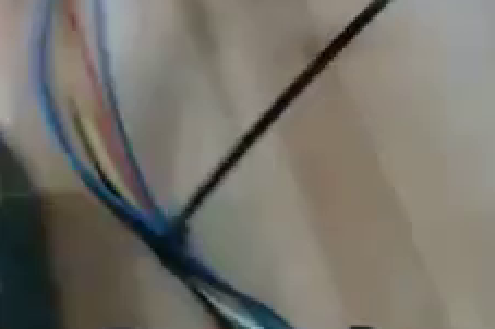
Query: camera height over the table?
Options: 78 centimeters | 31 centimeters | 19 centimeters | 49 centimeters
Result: 19 centimeters
